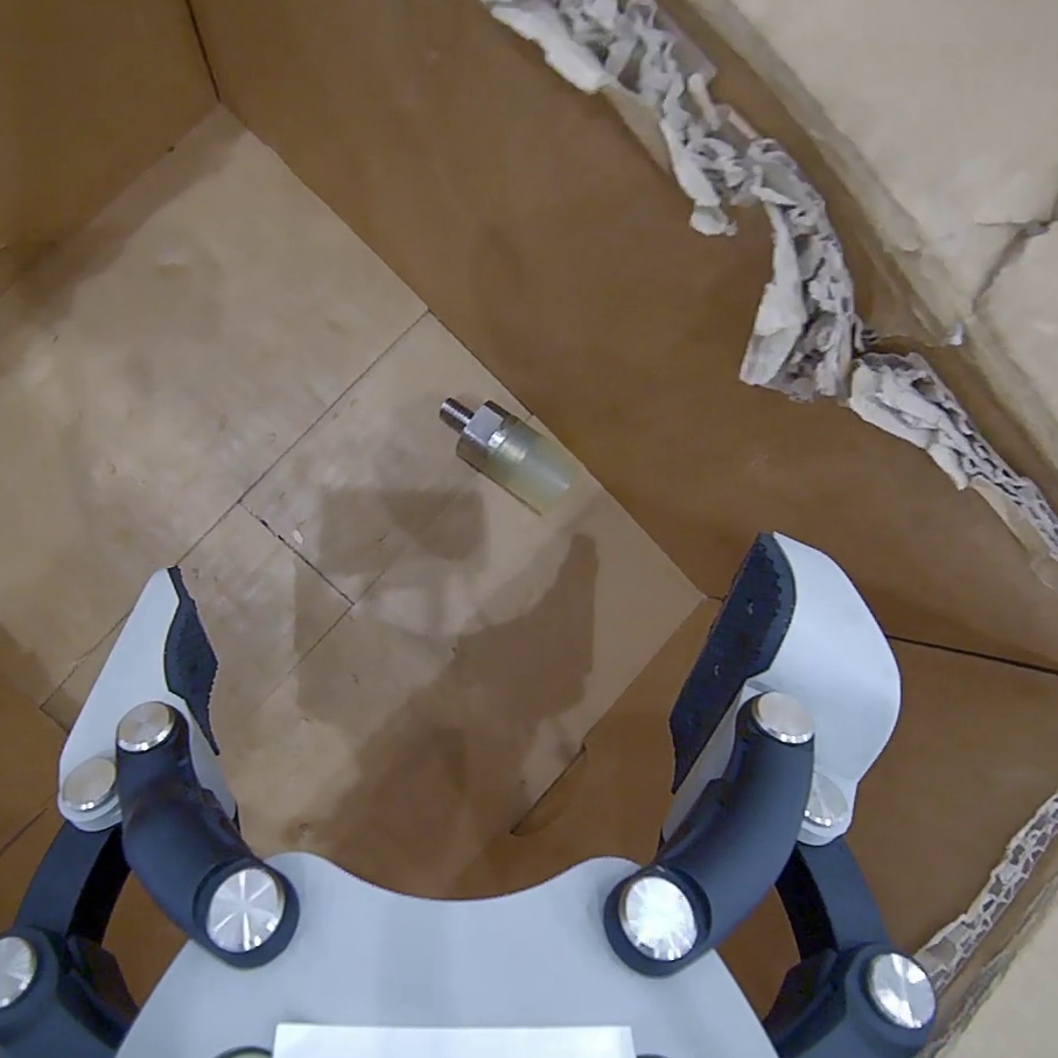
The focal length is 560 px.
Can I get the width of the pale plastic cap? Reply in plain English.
Looks like 3.1 cm.

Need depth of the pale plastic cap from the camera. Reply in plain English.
Roughly 21.5 cm.

